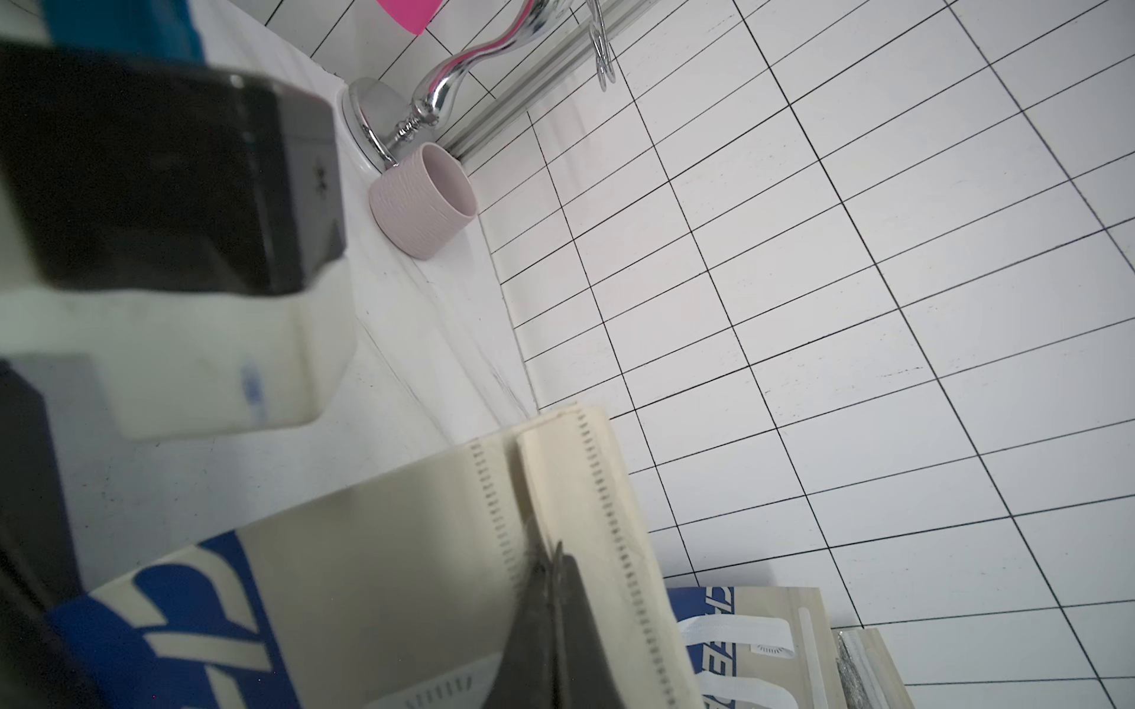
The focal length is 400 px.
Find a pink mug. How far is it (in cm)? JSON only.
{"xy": [423, 202], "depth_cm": 43.3}
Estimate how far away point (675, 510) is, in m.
0.54
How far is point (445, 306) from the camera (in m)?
0.51
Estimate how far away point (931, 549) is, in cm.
41.5
